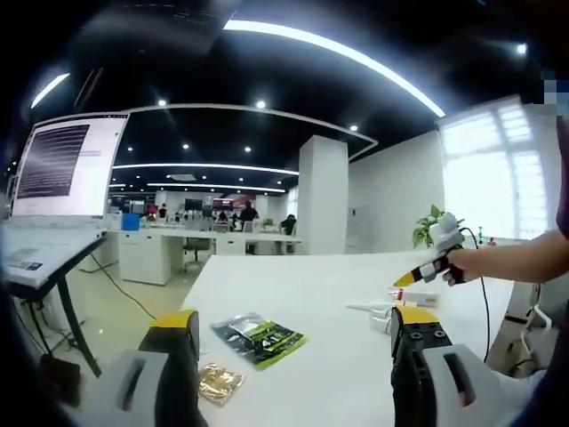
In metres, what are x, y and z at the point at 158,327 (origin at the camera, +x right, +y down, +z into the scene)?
(-0.071, 0.054, 0.070)

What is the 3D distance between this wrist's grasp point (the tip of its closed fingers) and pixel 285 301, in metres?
0.388

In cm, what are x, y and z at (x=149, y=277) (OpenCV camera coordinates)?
(-192.0, 70.4, 191.7)

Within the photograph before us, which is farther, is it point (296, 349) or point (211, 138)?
point (211, 138)

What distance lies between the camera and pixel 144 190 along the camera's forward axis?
468.5 cm

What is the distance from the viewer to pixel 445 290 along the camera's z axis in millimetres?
475

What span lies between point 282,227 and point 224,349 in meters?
4.290

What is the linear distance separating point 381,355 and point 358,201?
12.533 ft

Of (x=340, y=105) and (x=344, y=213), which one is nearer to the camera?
(x=340, y=105)

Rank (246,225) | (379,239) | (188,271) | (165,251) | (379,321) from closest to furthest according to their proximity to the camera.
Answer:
(379,321), (165,251), (188,271), (379,239), (246,225)

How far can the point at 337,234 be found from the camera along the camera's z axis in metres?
3.102

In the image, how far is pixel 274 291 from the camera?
1.813 ft

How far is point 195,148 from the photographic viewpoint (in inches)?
143.73

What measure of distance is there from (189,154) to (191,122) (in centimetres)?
147.9

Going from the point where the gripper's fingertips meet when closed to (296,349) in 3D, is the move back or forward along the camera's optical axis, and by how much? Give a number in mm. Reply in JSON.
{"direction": "forward", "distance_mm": 141}

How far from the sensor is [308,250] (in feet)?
9.819

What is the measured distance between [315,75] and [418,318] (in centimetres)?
248.7

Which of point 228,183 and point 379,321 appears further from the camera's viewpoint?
point 228,183

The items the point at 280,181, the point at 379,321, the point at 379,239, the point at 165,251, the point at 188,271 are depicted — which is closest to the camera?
the point at 379,321

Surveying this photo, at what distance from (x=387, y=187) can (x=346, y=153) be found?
37.84 inches

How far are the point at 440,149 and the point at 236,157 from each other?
4.311 meters

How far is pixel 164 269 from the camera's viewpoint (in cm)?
208.4

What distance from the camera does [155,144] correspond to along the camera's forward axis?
3.169 meters

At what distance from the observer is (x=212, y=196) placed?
5316 millimetres

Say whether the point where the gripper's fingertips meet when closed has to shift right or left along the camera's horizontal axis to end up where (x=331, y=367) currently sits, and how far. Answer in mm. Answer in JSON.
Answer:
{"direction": "right", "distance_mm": 59}

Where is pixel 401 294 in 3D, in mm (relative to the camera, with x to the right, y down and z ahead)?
(310, 198, 448)

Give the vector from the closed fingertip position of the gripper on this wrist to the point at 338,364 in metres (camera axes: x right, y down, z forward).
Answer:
(0.071, 0.160, 0.098)
